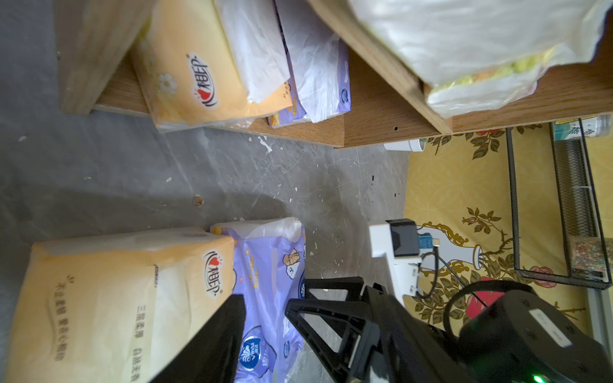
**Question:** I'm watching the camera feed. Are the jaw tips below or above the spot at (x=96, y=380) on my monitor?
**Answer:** Above.

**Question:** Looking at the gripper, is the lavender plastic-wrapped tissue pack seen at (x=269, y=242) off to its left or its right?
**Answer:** Left.

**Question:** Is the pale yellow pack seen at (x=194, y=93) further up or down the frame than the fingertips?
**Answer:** Up.

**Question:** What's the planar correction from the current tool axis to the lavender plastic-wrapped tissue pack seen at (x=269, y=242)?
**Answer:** 3.5 cm left; 4.4 cm down.

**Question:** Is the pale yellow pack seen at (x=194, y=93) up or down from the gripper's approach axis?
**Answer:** Up.

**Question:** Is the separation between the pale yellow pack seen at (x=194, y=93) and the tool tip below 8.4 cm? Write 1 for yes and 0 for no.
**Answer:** 0

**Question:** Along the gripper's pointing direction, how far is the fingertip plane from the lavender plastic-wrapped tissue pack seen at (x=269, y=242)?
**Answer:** About 9.1 cm.

